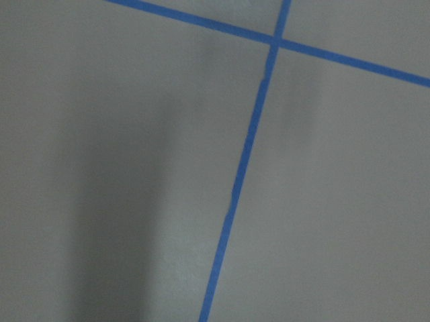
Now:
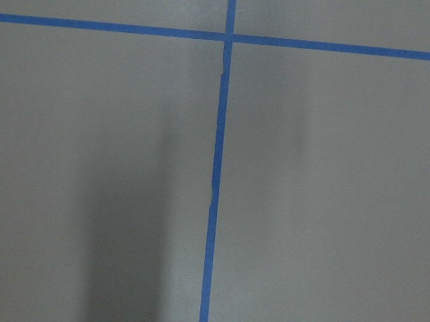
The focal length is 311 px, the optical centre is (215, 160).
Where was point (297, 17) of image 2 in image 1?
[351, 32]
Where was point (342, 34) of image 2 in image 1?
[394, 58]
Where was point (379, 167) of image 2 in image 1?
[403, 202]
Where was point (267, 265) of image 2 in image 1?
[274, 283]
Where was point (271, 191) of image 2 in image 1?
[291, 210]
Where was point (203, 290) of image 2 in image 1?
[207, 298]
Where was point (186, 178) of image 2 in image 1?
[207, 183]
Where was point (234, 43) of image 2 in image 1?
[280, 48]
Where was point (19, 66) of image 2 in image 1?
[44, 35]
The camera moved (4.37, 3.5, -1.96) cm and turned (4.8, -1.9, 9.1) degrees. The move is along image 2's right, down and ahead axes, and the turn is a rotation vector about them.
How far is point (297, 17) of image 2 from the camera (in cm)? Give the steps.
Same point in image 1: (351, 32)
Lens distortion: small
Corrected for the turn = (351, 32) rotated by (-4.8, 1.9, -9.1) degrees = (339, 40)
Parallax in x = 339 − 297 = 42 px
Pixels from centre = 339 − 215 = 124 px
Depth = (focal length × move right − pixels from centre × move ahead) / parallax = (311 × 4.37 − 124 × (-1.96)) / 42 = (1359.07 − (-243.04)) / 42 = 1602.11 / 42 = 38.1 cm
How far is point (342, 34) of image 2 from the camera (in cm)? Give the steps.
Same point in image 1: (394, 58)
Lens distortion: small
Corrected for the turn = (394, 58) rotated by (-4.8, 1.9, -9.1) degrees = (386, 57)
Parallax in x = 386 − 342 = 44 px
Pixels from centre = 386 − 215 = 171 px
Depth = (focal length × move right − pixels from centre × move ahead) / parallax = (311 × 4.37 − 171 × (-1.96)) / 44 = (1359.07 − (-335.16)) / 44 = 1694.23 / 44 = 38.5 cm
